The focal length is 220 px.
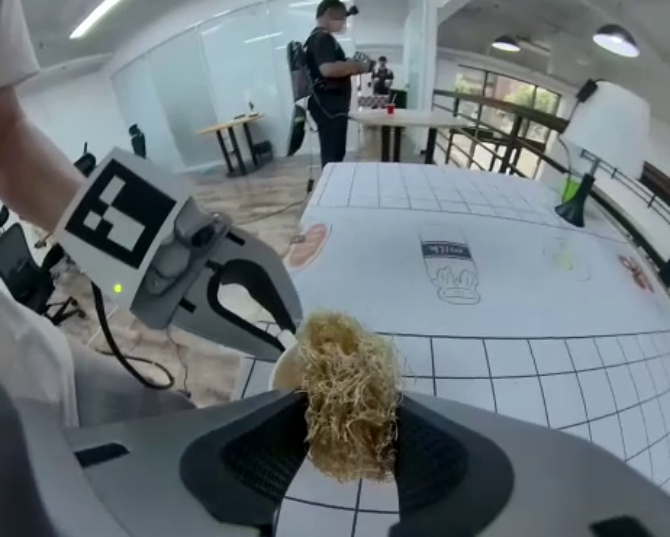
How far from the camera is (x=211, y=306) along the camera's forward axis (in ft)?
0.527

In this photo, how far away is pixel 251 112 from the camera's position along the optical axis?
296.7 cm

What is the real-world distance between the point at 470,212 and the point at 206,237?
500 mm

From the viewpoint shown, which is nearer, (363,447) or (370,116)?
(363,447)

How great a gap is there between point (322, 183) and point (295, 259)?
1.016 ft

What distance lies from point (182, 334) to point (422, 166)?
158.5cm

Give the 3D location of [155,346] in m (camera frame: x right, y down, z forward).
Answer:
(-1.197, 0.489, 1.187)

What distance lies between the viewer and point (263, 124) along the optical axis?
309.6 centimetres

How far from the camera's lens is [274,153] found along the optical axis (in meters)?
3.379

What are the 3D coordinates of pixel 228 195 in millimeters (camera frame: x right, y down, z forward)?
(-1356, -940, 2623)

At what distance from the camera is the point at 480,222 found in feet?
1.335

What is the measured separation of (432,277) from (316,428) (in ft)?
0.953

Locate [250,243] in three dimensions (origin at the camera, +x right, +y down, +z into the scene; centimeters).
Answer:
(-7.5, -2.3, 18.9)

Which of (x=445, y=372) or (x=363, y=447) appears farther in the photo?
(x=445, y=372)

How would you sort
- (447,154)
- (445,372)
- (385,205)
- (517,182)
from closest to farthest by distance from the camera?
(445,372)
(385,205)
(517,182)
(447,154)

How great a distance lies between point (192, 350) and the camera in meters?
1.145

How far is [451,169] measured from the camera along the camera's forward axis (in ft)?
2.036

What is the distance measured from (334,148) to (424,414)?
1.911 metres

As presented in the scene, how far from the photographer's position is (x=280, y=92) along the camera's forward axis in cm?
278.2

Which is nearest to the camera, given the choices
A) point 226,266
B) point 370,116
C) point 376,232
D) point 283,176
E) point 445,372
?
point 226,266

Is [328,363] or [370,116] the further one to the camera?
[370,116]

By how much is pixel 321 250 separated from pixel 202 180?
12.484 ft

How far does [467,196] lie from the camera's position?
488mm
